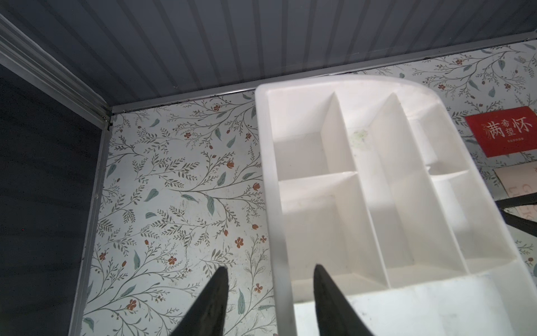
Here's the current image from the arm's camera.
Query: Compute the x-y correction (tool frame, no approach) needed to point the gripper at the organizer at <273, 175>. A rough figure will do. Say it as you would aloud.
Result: right: three millimetres / up: twenty-eight millimetres
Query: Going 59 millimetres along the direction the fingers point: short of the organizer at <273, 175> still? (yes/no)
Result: no
